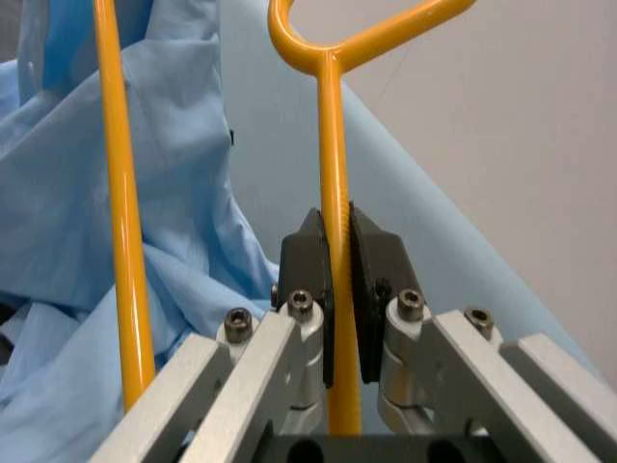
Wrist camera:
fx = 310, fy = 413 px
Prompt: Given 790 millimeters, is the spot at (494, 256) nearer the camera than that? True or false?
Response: True

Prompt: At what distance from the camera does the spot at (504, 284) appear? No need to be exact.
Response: 522 millimeters

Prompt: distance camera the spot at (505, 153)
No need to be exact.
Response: 576 millimeters

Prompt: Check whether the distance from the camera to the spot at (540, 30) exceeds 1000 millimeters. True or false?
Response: False

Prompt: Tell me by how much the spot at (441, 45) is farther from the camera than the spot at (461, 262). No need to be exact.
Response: 87 millimeters

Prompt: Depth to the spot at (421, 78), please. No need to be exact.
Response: 641 millimeters

